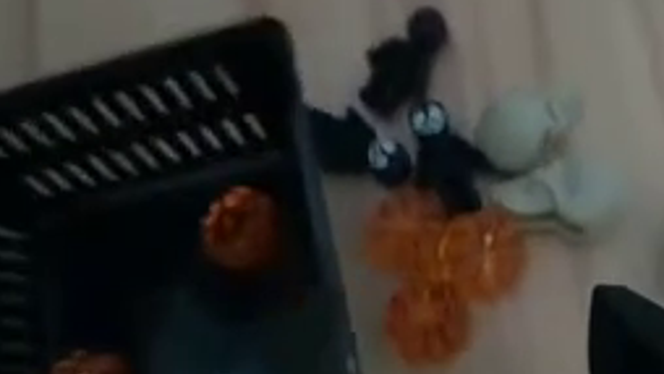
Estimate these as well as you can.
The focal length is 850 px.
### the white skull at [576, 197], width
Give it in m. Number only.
0.019

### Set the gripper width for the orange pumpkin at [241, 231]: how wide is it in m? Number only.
0.022

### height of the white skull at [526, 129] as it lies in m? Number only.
0.016

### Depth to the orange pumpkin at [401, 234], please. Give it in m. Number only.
0.240

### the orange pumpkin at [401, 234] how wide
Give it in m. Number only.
0.020

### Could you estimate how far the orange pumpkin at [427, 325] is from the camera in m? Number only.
0.231

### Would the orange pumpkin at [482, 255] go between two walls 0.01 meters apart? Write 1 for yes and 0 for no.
0

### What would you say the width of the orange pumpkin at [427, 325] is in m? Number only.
0.022

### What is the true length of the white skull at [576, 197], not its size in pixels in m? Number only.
0.029

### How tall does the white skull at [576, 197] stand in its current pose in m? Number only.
0.015

